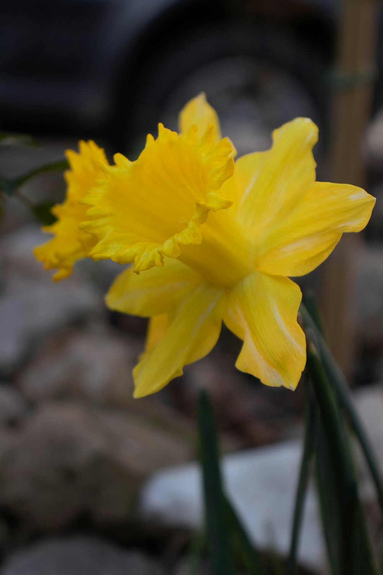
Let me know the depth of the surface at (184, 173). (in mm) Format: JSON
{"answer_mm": 219}
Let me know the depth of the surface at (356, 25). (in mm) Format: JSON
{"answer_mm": 475}
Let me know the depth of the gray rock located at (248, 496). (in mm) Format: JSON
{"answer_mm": 490}
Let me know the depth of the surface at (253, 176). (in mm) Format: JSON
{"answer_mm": 236}
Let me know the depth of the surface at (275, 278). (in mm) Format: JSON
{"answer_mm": 219}
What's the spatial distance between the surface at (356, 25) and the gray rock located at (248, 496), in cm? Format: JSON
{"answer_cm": 27.4}
